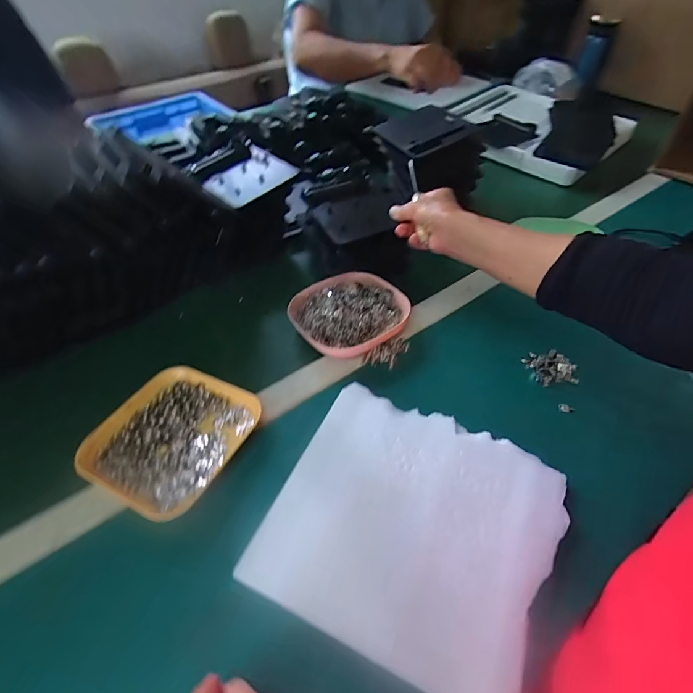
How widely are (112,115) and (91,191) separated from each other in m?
1.028

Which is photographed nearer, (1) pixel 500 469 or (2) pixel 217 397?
(1) pixel 500 469

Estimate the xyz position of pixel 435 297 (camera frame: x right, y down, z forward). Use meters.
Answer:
(0.121, -0.066, 0.565)

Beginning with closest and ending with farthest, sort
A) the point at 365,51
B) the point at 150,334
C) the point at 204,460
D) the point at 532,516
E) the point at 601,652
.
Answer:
the point at 601,652, the point at 532,516, the point at 204,460, the point at 150,334, the point at 365,51

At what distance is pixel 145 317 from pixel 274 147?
41.3 cm

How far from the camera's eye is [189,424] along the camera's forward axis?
0.435 metres

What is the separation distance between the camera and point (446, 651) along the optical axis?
0.982ft

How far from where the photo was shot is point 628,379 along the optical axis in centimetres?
47.1

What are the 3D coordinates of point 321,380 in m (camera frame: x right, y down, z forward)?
(-0.029, 0.039, 0.477)

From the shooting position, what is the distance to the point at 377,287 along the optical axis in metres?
0.556

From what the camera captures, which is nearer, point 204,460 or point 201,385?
point 204,460

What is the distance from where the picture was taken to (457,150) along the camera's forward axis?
1.913ft

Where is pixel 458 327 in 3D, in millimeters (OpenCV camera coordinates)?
(141, -23, 522)

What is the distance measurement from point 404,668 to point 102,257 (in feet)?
1.591

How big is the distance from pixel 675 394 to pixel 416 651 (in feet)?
1.254

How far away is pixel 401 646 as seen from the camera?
30.2 centimetres

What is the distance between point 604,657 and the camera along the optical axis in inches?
10.64

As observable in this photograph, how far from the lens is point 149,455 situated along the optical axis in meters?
0.409

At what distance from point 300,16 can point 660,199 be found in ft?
2.732

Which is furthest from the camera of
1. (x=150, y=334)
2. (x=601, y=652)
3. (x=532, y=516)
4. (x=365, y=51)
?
(x=365, y=51)

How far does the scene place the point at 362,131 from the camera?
82.0cm

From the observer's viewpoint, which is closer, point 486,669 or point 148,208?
point 486,669

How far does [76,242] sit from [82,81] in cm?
145.5
